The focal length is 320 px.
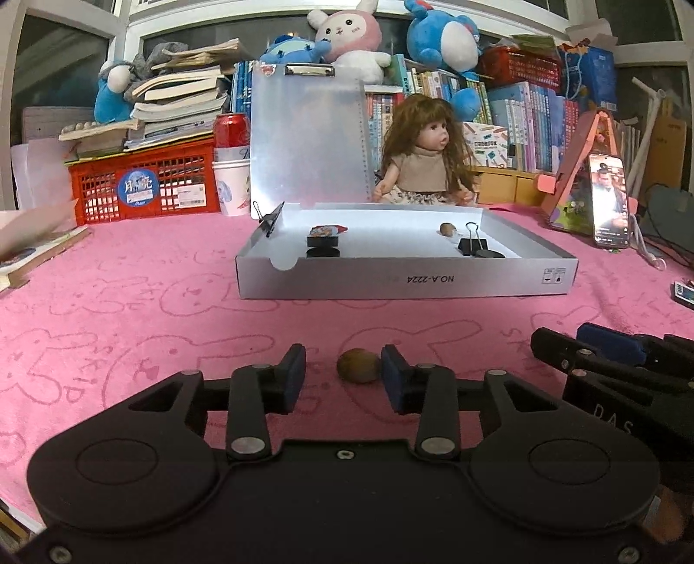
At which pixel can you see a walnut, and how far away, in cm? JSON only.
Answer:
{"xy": [359, 365], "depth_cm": 16.5}

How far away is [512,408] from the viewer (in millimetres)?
68

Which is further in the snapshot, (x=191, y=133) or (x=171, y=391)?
(x=191, y=133)

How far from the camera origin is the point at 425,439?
0.202 ft

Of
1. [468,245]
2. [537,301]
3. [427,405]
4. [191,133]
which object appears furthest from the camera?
[191,133]

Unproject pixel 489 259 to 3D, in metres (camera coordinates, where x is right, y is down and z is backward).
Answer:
(0.116, -0.011, -0.242)

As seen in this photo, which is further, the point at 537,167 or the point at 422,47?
the point at 537,167

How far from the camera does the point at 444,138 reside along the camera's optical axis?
533 mm

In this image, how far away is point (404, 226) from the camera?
45.2 centimetres

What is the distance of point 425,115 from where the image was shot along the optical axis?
19.99 inches

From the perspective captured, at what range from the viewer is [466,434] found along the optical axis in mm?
129

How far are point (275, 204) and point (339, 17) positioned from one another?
20.12 inches

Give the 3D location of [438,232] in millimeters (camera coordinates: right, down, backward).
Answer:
(128, -56, -433)

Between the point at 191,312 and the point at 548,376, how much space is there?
25.3cm

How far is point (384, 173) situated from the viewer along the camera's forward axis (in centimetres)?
61.5

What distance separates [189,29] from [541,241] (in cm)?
99.1

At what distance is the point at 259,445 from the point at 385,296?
199 millimetres

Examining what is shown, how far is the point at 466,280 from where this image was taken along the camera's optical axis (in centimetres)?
24.8
